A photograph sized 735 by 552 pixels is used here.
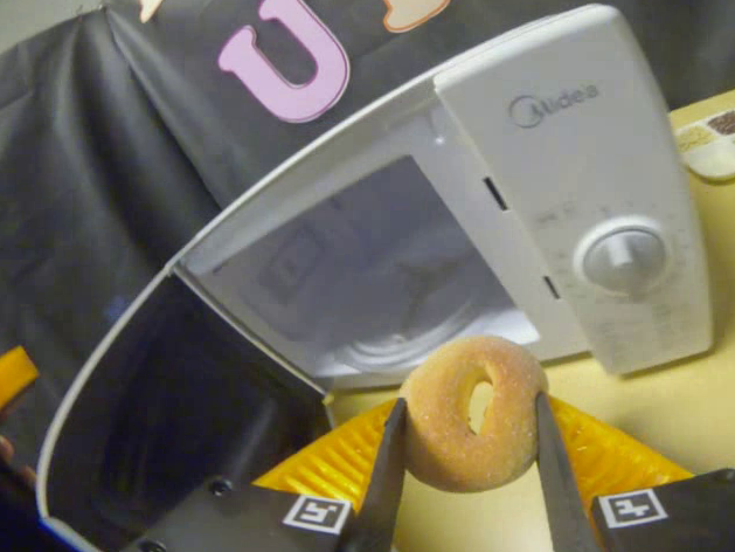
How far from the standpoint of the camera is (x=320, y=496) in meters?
0.088

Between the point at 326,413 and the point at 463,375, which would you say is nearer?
the point at 463,375

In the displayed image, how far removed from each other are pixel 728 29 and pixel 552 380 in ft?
2.038

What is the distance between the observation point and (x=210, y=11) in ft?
1.766

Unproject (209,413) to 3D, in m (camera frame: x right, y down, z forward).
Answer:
(-0.166, 0.154, 0.333)

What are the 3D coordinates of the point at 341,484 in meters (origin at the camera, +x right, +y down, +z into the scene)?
(-0.012, 0.067, 0.093)

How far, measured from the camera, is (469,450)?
0.118m

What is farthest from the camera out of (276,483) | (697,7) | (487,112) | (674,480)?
(697,7)

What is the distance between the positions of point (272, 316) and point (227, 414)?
127mm

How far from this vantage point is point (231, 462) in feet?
1.036

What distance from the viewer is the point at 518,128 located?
4.79 inches

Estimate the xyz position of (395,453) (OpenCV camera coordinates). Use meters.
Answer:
(0.006, 0.068, 0.116)

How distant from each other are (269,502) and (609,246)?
165 mm

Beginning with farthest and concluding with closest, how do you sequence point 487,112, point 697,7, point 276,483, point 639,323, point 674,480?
point 697,7
point 639,323
point 487,112
point 276,483
point 674,480

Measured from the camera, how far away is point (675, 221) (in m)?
0.120

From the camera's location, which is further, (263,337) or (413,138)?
(263,337)

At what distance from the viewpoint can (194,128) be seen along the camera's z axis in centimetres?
76.8

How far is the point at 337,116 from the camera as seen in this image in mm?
638

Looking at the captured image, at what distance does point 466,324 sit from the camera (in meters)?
0.308

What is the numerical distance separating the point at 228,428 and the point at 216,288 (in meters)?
0.158

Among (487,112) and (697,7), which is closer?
(487,112)

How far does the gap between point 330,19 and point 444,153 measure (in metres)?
0.531

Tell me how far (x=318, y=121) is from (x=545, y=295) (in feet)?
1.951
